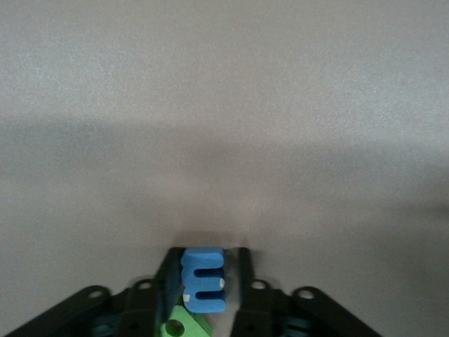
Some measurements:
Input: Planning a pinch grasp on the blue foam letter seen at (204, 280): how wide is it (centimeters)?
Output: About 2.3 centimeters.
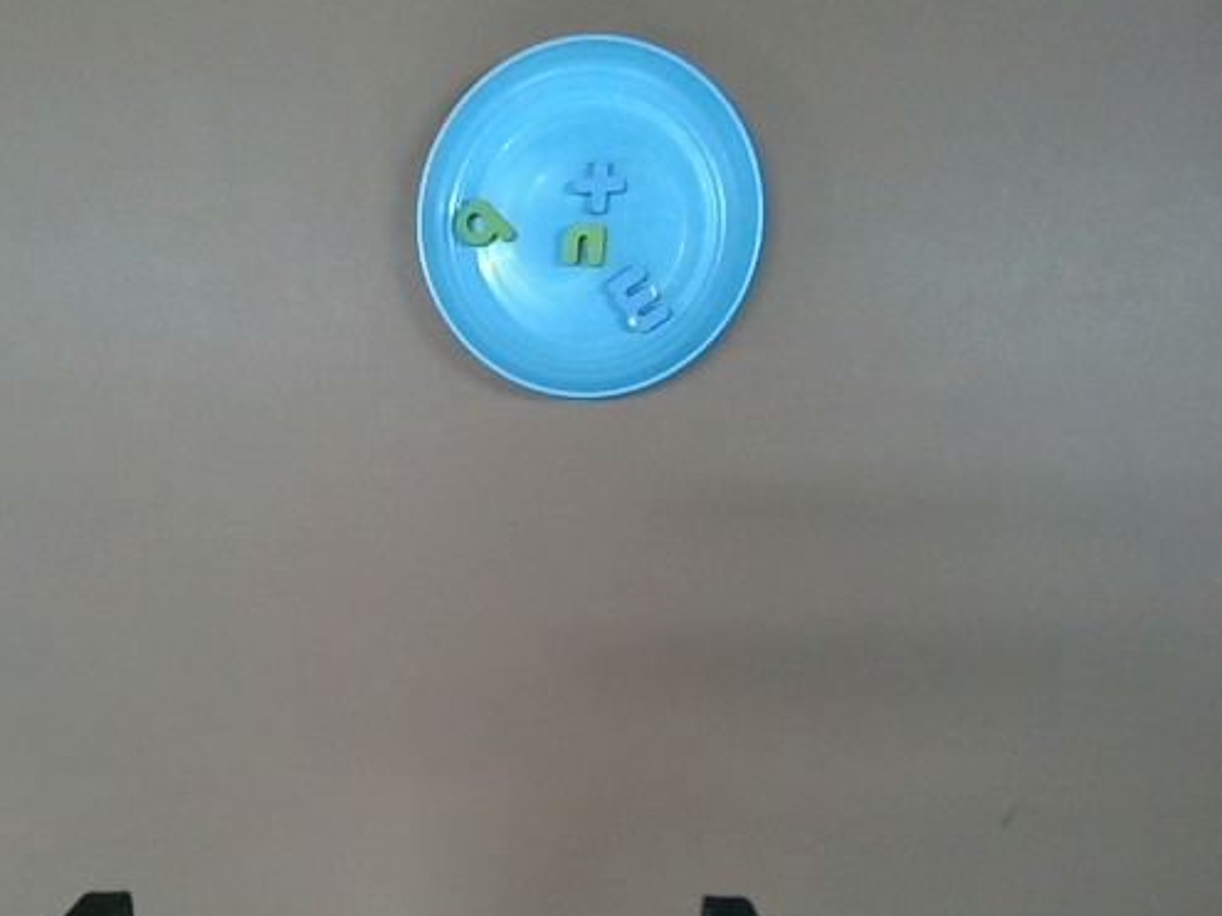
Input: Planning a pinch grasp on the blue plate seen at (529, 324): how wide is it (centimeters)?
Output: About 19.9 centimeters.
